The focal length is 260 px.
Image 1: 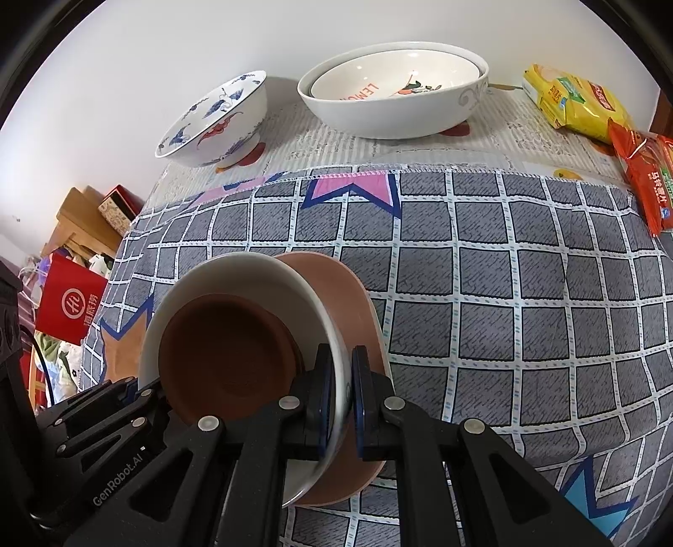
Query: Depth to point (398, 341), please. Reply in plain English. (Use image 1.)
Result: Point (398, 341) appears at a camera distance of 15.2 centimetres.
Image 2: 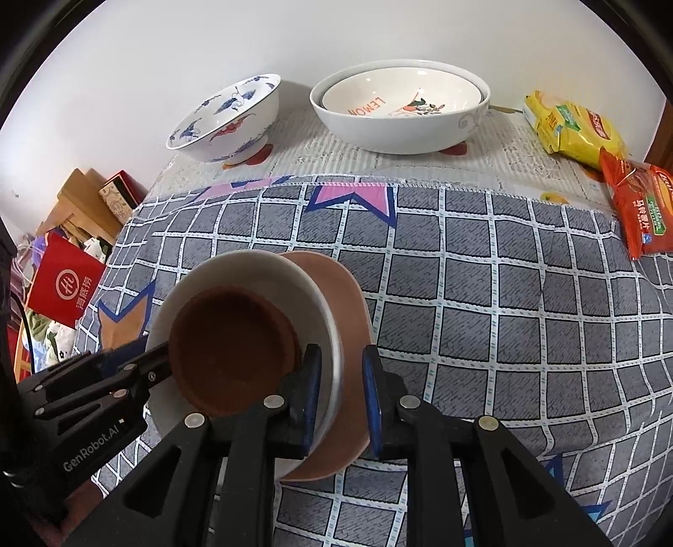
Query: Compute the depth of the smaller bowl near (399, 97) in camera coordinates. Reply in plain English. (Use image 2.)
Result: The camera depth at the smaller bowl near (399, 97) is 27.3 centimetres.
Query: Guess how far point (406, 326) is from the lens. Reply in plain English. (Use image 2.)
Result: The image puts point (406, 326) at a depth of 17.2 centimetres.
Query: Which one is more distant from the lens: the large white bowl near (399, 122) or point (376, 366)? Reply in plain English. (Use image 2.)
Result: Of the large white bowl near (399, 122) and point (376, 366), the camera is farther from the large white bowl near (399, 122).
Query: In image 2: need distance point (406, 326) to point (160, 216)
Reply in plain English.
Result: As the crow flies, point (406, 326) to point (160, 216) is 36.1 centimetres.
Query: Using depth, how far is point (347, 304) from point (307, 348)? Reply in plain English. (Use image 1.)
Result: The 3D distance between point (347, 304) and point (307, 348) comes to 2.9 centimetres.
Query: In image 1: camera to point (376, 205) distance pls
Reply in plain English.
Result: The z-distance from the camera to point (376, 205) is 19.3 centimetres.
